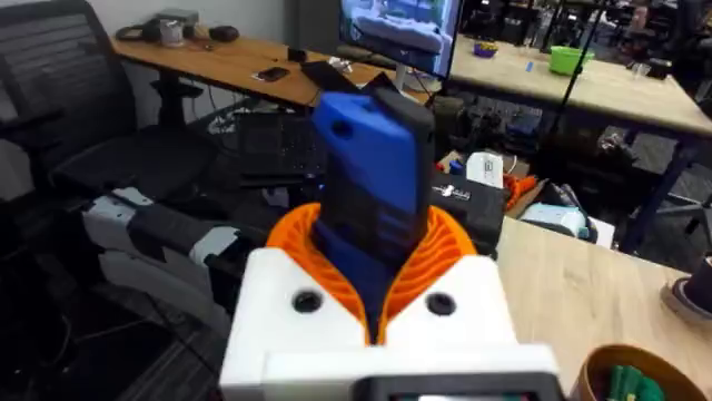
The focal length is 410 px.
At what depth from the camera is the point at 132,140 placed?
1.674 m

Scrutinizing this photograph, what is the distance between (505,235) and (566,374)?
1.018ft

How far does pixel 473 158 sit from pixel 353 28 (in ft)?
2.597

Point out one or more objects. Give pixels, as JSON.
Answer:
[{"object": "screwdriver", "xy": [373, 167]}]

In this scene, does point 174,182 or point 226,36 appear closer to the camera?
point 174,182

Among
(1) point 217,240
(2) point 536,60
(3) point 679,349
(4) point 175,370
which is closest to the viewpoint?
(1) point 217,240

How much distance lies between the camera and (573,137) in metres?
2.413

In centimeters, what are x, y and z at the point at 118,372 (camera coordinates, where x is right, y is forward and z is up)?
(-78.9, 132.4, -57.9)

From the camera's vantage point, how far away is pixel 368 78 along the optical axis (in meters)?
1.723

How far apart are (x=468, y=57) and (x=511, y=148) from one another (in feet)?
2.425

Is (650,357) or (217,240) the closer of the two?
(217,240)

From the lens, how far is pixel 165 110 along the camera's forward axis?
1.818 m

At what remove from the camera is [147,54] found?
1729 millimetres

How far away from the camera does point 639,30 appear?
5.877 m

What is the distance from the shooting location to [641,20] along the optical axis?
19.120 feet

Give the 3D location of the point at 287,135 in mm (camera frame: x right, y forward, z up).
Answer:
(-187, 1038, 152)

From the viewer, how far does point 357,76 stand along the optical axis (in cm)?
172.7

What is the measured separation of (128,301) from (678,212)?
2990 millimetres
